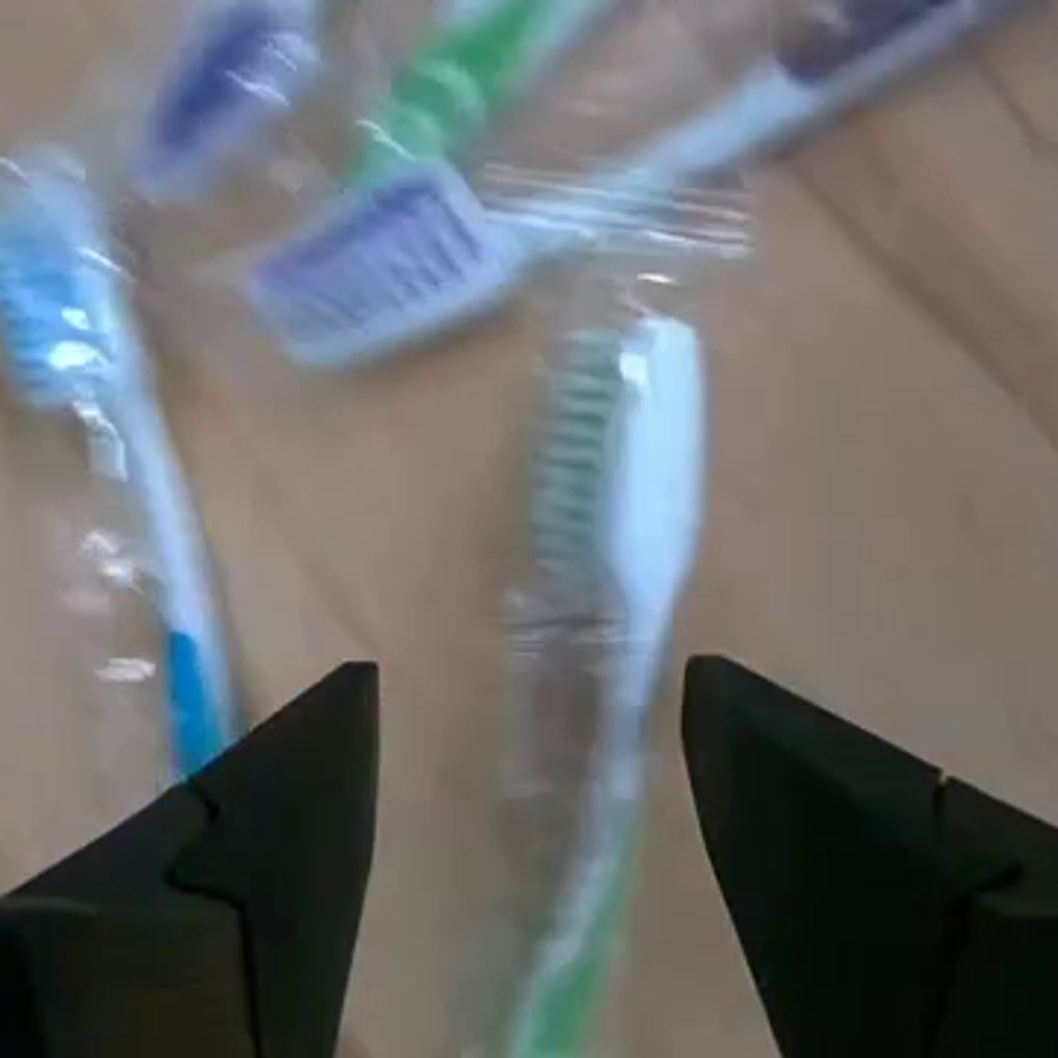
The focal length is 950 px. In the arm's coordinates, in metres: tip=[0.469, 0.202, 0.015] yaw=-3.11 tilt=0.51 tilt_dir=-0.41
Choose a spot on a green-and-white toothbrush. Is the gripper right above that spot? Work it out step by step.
Green-and-white toothbrush: pixel (615, 615)
Going straight down, the gripper lands at: (587, 660)
Offset right in the image ≈ 0.003 m
Offset up in the image ≈ 0.006 m
Image right, in the arm's axes = (cos(yaw), sin(yaw)) = (cos(-3.11), sin(-3.11)) = (-1.000, -0.032)
Image up, in the arm's axes = (-sin(yaw), cos(yaw)) = (0.032, -1.000)
Move = offset right × image right + offset up × image up = 0.003 × (-1.000, -0.032) + 0.006 × (0.032, -1.000) = (-0.003, -0.006) m
Target = tip + move = (0.469, 0.202) + (-0.003, -0.006) = (0.466, 0.196) m
Length of the move = √((-0.003)² + (-0.006)²) = 0.007 m
Lined up (within 0.02 m)? 0.007 < 0.02, so yes
